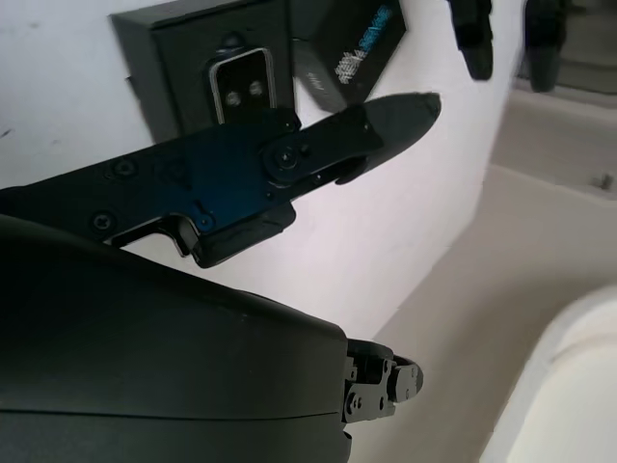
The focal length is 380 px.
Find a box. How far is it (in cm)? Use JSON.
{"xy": [172, 40], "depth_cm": 16.3}
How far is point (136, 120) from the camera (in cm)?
20.9
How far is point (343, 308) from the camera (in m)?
0.532
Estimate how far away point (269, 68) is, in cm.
20.5
